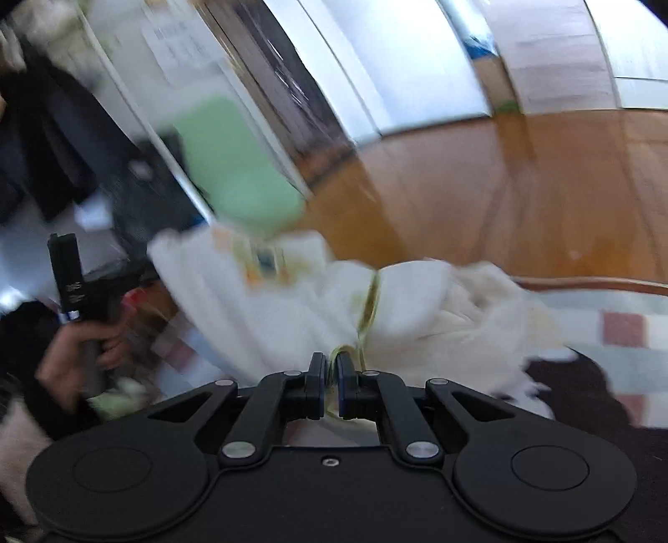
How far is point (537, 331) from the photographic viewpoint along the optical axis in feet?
1.02

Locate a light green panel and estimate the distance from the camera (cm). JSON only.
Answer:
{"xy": [233, 166], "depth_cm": 106.1}

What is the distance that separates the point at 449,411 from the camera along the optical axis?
0.235 feet

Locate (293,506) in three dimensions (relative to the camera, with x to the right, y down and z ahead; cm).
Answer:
(-0.6, 3.6, 4.3)

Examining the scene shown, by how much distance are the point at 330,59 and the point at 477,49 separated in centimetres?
83.4

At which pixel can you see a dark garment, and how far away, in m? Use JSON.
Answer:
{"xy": [580, 392], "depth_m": 0.223}

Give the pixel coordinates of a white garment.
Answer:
(418, 310)

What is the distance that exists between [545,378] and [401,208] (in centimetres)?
61.3

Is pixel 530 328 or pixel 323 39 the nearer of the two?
pixel 530 328

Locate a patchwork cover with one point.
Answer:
(622,330)

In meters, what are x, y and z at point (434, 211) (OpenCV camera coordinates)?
(0.252, -0.192, 0.688)

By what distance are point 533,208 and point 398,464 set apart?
2.101 ft

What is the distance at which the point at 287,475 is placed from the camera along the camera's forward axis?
0.05 metres

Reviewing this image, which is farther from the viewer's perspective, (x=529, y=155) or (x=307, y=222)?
(x=307, y=222)

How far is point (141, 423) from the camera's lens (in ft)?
0.20

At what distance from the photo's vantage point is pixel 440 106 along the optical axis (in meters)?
1.23

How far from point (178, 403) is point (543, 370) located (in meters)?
0.34

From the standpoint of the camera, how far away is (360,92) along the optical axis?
1457 millimetres

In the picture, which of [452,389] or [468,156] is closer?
[452,389]

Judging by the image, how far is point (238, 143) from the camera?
3.476ft

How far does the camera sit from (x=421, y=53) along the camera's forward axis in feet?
3.48
